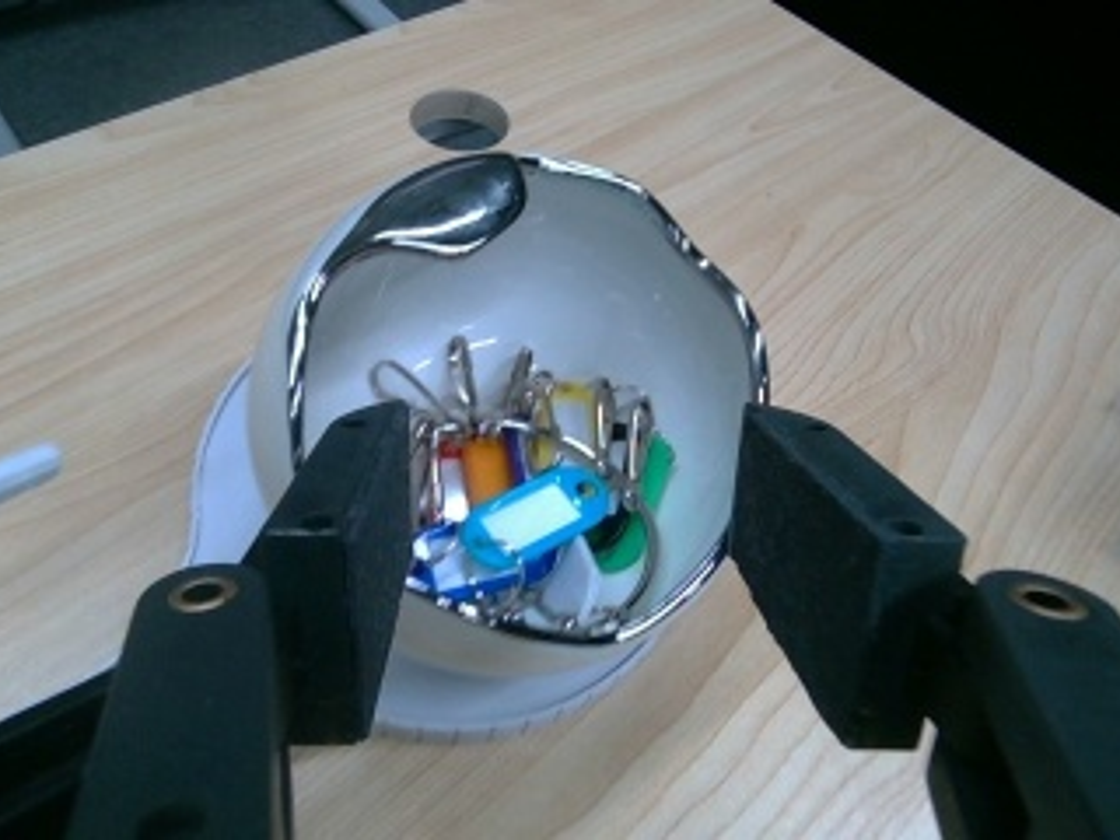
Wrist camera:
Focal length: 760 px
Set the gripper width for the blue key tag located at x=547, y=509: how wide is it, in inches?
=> It's about 0.8 in across.
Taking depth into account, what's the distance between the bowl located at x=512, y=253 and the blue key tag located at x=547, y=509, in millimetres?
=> I'd say 80 mm.
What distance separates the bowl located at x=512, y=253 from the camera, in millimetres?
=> It's 236 mm away.
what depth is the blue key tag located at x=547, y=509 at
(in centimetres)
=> Roughly 22.0 cm from the viewpoint.
